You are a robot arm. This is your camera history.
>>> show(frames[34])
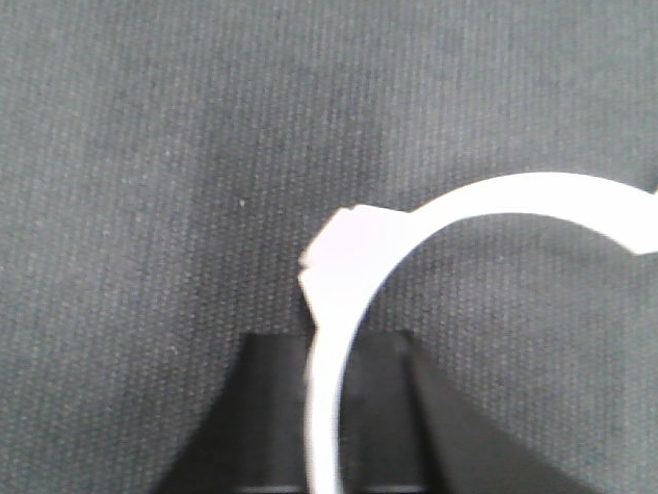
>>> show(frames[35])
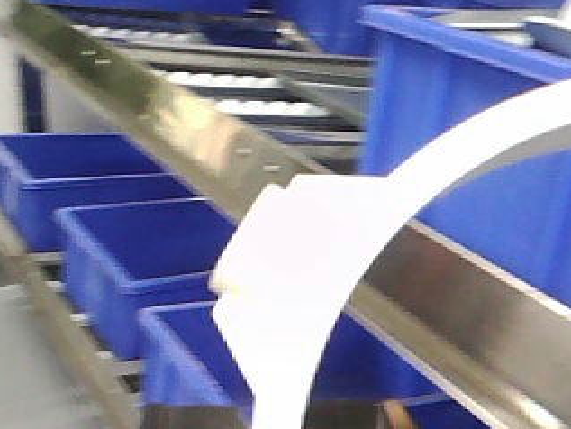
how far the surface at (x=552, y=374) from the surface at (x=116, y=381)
111.0 centimeters
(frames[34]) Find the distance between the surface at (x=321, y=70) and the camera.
15.1 centimeters
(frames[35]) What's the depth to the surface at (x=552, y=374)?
61.4 centimeters
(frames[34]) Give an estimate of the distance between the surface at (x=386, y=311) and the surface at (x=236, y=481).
7.6 centimeters
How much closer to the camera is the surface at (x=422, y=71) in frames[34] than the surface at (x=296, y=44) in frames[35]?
163.5 centimeters
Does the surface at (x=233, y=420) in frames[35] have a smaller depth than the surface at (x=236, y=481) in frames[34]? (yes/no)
no
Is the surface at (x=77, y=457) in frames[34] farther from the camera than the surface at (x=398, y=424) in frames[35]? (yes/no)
yes
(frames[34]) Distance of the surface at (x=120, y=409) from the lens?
13.6 centimeters
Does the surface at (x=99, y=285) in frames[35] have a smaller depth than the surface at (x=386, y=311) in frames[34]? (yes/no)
no
